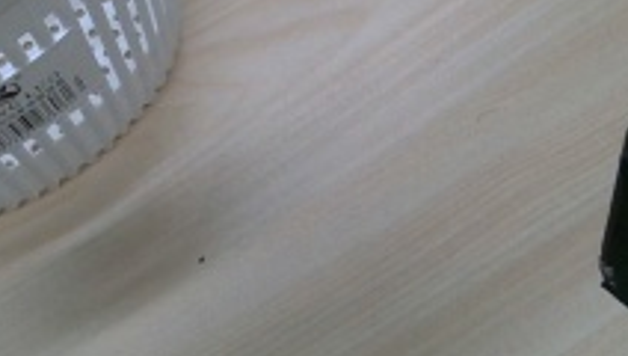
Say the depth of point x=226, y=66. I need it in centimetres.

24.1 centimetres or so.

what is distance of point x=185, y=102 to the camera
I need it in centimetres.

Approximately 23.5 centimetres.

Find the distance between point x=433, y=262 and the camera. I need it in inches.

About 8.5 inches.

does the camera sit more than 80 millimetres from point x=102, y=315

yes

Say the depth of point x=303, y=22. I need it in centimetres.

Approximately 24.8 centimetres.

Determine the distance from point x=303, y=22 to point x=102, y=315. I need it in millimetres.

approx 131 millimetres

